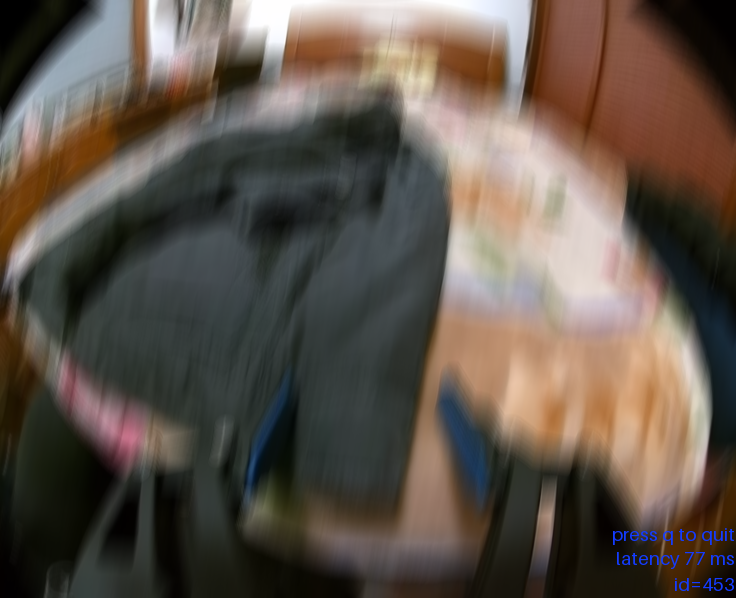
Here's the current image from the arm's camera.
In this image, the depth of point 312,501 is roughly 8.6 centimeters.
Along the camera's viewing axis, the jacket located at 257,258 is 15.1 centimeters out.
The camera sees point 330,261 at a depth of 15.9 centimeters.
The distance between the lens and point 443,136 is 41.7 centimeters.
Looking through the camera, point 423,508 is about 8.4 centimeters away.
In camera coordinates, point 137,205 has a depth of 14.7 centimeters.
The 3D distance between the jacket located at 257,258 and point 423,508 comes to 14.4 centimeters.
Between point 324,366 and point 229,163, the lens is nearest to point 324,366.
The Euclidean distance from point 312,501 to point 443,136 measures 51.0 centimeters.
